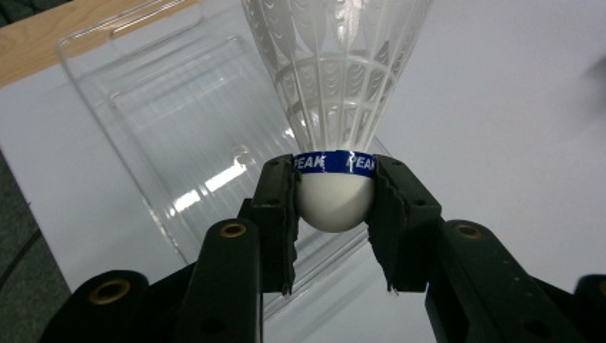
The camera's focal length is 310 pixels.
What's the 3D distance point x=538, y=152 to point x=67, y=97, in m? 0.480 m
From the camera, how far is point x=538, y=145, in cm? 33.2 cm
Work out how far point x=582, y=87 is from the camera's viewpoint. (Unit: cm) 36.3 cm
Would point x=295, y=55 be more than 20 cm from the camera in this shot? no
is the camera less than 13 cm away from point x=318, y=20 yes
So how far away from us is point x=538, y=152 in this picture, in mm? 329 mm
